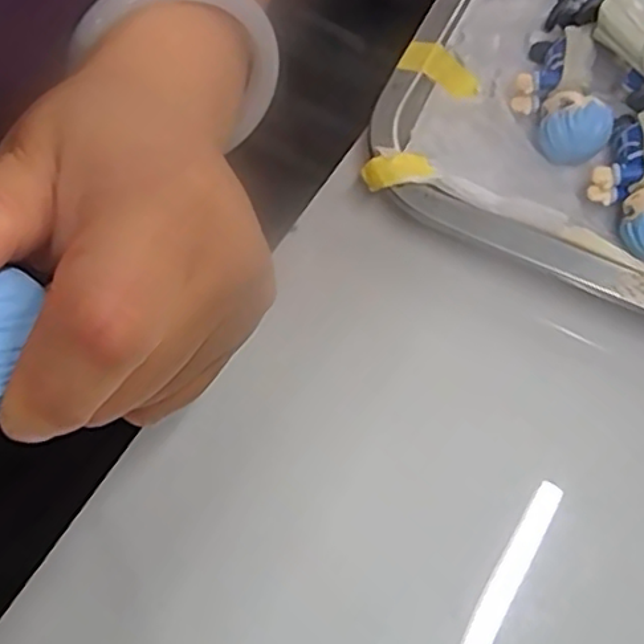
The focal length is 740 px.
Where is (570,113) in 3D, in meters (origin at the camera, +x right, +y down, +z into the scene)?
(0.094, -0.079, 0.272)

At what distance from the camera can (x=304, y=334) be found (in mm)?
283

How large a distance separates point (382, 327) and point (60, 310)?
0.178m

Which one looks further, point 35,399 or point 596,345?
point 596,345

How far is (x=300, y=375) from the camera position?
280 mm

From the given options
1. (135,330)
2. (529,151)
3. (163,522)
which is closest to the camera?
(135,330)

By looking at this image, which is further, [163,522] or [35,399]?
[163,522]

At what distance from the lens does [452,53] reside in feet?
0.990

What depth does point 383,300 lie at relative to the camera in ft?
0.934

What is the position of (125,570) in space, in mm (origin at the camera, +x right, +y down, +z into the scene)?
(-65, 82, 255)

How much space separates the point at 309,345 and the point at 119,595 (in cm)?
10.5

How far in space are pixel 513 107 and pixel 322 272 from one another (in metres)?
0.102

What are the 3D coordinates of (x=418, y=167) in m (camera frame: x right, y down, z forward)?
(0.036, -0.058, 0.275)

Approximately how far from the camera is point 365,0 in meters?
0.561

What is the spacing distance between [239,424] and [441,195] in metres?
0.112

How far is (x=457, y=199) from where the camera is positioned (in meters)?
0.269

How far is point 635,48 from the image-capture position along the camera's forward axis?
269 mm

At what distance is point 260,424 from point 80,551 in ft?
0.237

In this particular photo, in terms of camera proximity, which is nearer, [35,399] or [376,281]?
[35,399]

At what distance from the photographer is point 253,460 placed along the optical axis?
273mm

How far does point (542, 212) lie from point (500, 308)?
0.039m

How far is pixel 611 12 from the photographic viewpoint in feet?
0.883

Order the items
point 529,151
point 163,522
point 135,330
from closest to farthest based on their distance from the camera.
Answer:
point 135,330, point 163,522, point 529,151
